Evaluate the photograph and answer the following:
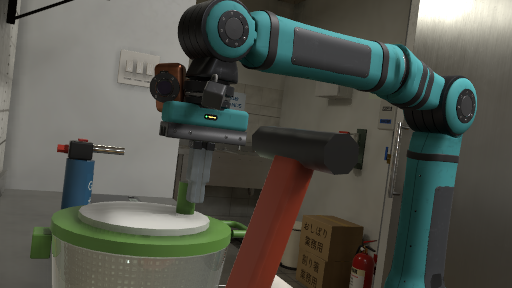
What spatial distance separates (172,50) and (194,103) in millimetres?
1179

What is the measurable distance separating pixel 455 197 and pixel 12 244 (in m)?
1.550

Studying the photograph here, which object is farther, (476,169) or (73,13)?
(476,169)

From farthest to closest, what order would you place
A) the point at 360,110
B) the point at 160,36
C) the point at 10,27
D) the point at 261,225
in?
the point at 360,110, the point at 160,36, the point at 10,27, the point at 261,225

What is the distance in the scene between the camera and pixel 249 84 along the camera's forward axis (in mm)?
4883

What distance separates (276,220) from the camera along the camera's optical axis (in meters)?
0.255

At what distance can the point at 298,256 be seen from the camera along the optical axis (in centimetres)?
369.4

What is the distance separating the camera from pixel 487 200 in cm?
169.0

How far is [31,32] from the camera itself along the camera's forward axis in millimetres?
1538

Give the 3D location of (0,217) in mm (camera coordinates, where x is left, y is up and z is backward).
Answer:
(615, -177, -1119)

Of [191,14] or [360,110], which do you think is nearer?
[191,14]

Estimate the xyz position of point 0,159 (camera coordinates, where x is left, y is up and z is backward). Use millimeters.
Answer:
(782, -47, -1425)

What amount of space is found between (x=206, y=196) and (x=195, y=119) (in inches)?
166.85

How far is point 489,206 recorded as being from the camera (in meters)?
1.680

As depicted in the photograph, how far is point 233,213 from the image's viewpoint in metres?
4.923

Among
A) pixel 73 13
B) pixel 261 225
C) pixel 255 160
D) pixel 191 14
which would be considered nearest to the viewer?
pixel 261 225

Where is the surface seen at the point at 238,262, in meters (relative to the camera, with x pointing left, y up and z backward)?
(0.010, -0.069, -0.273)

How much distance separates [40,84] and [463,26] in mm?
1611

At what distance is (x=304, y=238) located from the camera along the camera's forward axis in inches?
142.63

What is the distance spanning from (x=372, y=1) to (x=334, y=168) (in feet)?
12.565

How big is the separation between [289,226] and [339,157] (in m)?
0.052

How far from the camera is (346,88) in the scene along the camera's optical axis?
12.645 feet

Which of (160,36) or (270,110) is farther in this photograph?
(270,110)
